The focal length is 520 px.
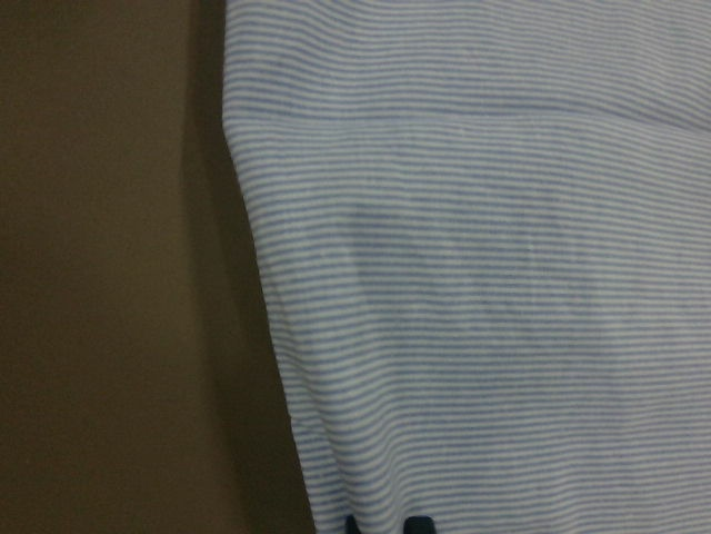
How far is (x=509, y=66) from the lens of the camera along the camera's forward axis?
18.7 cm

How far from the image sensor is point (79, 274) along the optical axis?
0.144 m

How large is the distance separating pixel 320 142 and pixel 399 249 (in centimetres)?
4.2

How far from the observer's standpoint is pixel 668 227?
198 millimetres

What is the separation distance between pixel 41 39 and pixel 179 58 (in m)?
0.037

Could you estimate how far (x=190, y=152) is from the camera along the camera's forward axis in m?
0.155

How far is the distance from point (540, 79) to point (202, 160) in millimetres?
124

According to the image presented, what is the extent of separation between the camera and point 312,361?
148mm

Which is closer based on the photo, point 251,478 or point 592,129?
point 251,478

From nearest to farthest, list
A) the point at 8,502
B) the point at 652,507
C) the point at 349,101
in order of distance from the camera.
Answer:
the point at 8,502 < the point at 349,101 < the point at 652,507

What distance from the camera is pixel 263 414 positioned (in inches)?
6.19

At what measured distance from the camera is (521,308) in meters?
0.176

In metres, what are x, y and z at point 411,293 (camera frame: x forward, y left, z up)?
(0.166, -0.018, -0.007)

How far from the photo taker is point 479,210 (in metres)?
0.173

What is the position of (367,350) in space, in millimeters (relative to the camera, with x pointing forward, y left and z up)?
(155, -3, -24)

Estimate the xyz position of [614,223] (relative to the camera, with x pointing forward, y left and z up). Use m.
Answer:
(0.189, -0.095, 0.017)

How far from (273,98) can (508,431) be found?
13.4cm

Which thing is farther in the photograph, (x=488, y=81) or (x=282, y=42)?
(x=488, y=81)

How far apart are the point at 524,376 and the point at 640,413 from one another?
5.3 cm

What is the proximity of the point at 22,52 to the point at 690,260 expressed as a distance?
236 millimetres

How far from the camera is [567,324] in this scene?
18.1 cm

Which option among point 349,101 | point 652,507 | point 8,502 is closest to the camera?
point 8,502
